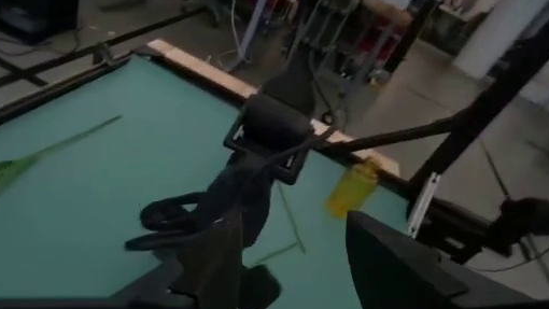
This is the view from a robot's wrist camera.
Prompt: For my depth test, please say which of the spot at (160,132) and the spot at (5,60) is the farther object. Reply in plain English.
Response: The spot at (5,60) is the farther one.

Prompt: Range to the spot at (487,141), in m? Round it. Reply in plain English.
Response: Roughly 4.4 metres from the viewpoint.

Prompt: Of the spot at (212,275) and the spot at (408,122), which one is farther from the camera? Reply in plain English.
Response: The spot at (408,122) is deeper.

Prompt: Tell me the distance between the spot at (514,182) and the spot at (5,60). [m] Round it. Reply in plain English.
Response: Roughly 4.5 metres.

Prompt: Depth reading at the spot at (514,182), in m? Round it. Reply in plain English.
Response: About 3.7 metres from the camera.

